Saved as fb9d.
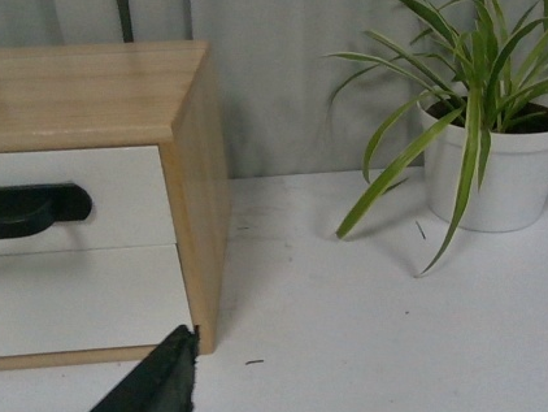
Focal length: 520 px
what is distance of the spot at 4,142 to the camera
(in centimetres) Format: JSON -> {"result_cm": 34.7}
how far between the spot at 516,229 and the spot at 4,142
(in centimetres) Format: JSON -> {"result_cm": 51.5}
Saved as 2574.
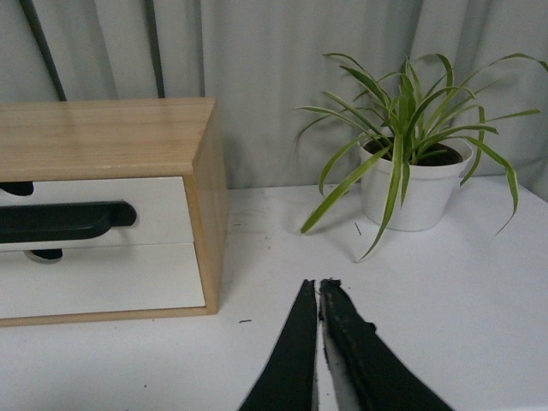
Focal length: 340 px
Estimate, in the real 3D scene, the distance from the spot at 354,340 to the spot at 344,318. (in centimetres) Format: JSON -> {"result_cm": 0.8}
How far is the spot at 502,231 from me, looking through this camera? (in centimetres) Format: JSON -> {"result_cm": 57.7}
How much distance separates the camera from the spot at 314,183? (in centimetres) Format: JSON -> {"result_cm": 72.5}
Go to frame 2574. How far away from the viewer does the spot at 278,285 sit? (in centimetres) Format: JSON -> {"result_cm": 48.0}
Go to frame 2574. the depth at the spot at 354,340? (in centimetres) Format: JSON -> {"result_cm": 7.2}
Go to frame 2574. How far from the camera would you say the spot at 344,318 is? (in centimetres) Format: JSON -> {"result_cm": 8.0}
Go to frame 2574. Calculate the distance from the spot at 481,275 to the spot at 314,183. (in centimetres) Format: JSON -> {"result_cm": 35.3}
